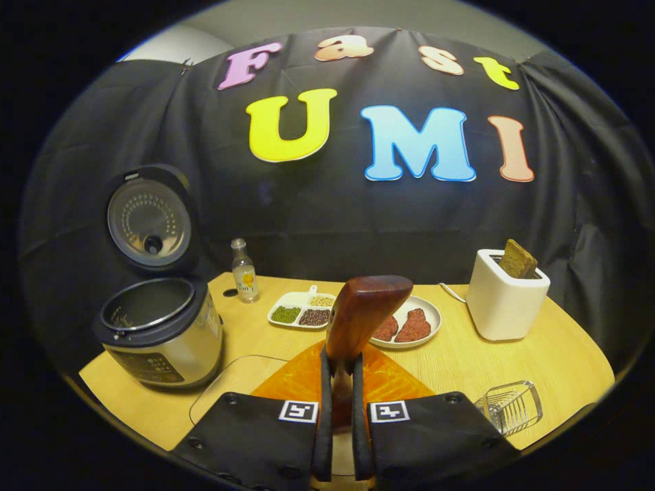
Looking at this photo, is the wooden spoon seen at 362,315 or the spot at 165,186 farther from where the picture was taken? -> spot at 165,186
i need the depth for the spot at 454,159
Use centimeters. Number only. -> 56.9
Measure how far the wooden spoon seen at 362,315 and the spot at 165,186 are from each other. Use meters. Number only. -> 0.390
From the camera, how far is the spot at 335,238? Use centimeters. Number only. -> 72.2
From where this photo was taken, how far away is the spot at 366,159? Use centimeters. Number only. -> 63.7
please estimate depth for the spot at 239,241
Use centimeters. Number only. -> 55.6
